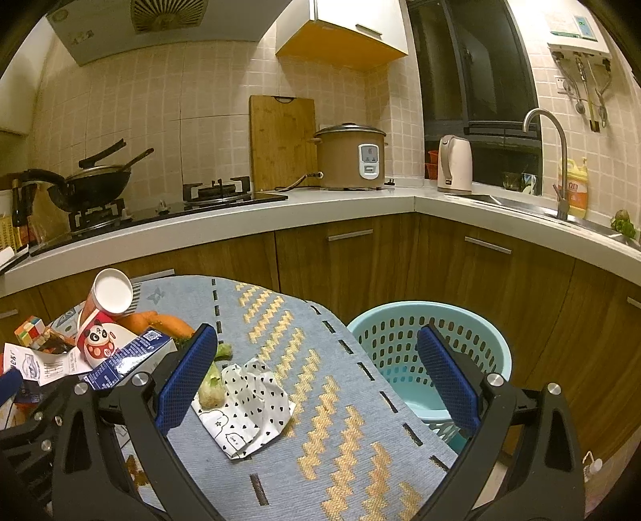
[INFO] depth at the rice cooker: 773mm.
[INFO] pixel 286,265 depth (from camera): 566mm.
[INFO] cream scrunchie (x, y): Not in frame.
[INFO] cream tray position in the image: Not found.
